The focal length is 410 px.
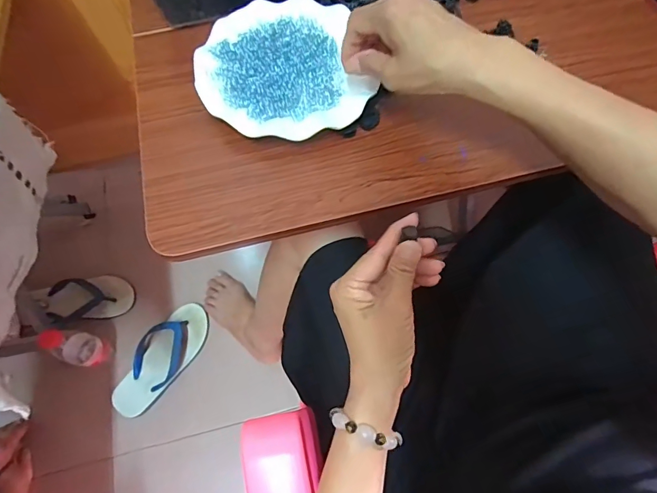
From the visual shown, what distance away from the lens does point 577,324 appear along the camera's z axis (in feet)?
1.407

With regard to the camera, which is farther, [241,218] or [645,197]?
[241,218]

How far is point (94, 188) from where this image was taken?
36.74 inches

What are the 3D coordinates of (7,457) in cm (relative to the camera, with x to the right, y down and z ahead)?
(-56.3, 37.0, 71.8)

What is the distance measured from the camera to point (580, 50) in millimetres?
444

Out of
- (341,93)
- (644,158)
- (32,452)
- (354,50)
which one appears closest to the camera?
(644,158)

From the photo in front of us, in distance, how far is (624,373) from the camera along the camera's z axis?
0.406m

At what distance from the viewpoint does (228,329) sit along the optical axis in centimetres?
81.8

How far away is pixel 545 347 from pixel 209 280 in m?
0.649

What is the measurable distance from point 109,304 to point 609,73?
2.943 ft

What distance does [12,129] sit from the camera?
19.79 inches

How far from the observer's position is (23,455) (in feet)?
2.404

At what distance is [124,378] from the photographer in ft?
2.539

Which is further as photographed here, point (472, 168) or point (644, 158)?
point (472, 168)

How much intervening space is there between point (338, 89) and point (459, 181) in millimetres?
149

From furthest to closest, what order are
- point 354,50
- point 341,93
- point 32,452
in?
point 32,452, point 341,93, point 354,50

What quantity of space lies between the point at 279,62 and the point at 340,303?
253 millimetres

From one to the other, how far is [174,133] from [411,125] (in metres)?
0.234

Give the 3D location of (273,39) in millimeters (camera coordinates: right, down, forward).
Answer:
(-56, -209, 413)

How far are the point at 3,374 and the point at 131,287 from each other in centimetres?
28.1

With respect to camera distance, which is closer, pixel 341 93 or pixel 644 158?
pixel 644 158

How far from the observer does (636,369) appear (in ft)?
1.324

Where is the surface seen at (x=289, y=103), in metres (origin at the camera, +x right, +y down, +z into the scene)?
(-0.038, -0.139, 0.396)
